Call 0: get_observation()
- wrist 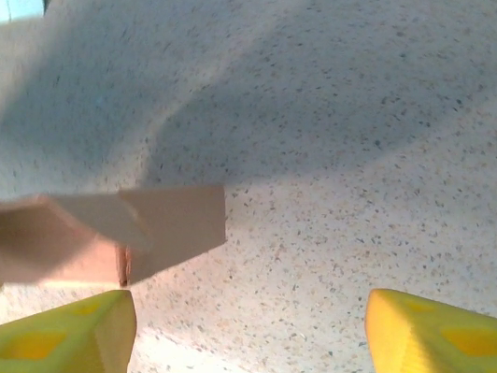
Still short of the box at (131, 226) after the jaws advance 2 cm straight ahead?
yes
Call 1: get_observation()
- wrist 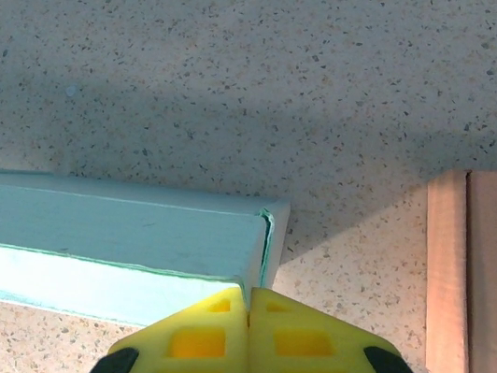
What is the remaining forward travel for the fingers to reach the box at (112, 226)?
approximately 3.0 cm
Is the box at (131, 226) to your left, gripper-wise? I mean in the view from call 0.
yes
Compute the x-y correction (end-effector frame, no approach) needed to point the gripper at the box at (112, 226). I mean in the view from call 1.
left by 4.4 cm, up by 0.5 cm
